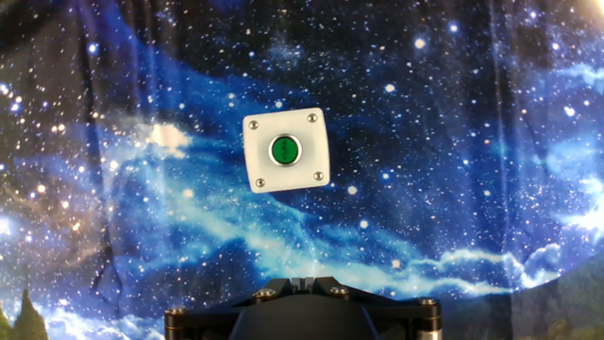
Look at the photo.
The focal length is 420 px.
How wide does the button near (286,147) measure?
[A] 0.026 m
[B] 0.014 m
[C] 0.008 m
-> [A]
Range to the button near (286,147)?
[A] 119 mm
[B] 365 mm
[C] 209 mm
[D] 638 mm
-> [B]
